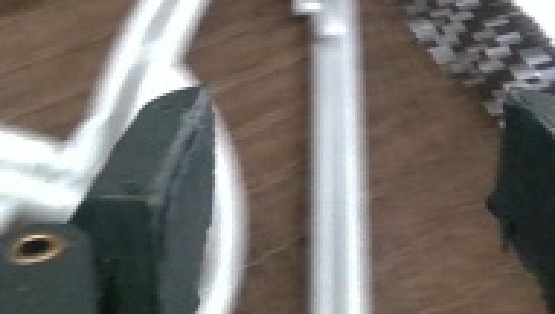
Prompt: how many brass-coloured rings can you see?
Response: There is one brass-coloured ring, at the lower left.

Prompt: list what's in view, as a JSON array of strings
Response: ["dark gripper fingers", "long pale bar", "white curved piece", "grey and black material", "brown surface"]

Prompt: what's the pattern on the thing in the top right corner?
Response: It has a woven-looking check of dark and light grey patches.

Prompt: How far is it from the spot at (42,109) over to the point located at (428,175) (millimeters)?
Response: 172 millimeters

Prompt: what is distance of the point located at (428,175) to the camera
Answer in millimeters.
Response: 282 millimeters

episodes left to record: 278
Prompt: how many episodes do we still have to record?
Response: 278 episodes

